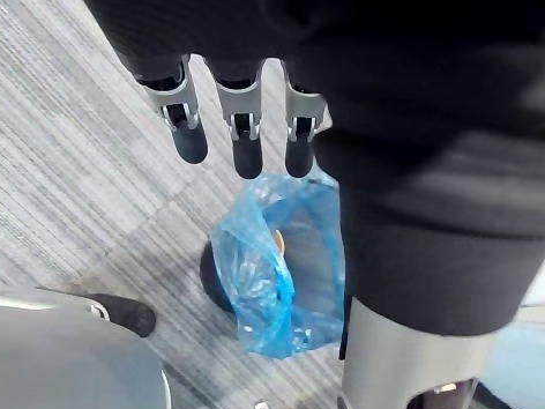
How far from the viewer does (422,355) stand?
0.062 meters

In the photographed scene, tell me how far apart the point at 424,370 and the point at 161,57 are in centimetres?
10.0

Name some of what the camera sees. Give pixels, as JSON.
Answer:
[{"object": "blue bag", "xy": [283, 265]}]

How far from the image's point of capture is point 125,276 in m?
0.558

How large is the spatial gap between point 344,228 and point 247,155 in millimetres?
127

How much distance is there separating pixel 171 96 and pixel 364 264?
110mm

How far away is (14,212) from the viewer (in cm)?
52.4

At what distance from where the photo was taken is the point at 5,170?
528 millimetres

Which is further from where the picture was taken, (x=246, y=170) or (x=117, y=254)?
(x=117, y=254)

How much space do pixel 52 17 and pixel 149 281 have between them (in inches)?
16.54

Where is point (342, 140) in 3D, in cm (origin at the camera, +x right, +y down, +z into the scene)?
(1.2, -1.1, 6.1)

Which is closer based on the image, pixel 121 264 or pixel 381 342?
pixel 381 342

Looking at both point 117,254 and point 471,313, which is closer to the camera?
point 471,313

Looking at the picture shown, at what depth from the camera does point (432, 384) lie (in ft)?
0.210

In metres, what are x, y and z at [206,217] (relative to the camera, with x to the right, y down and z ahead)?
(-0.113, 0.024, 0.620)

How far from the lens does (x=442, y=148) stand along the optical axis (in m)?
0.050

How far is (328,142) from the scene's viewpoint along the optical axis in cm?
6.4

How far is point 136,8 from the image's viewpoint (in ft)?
0.260
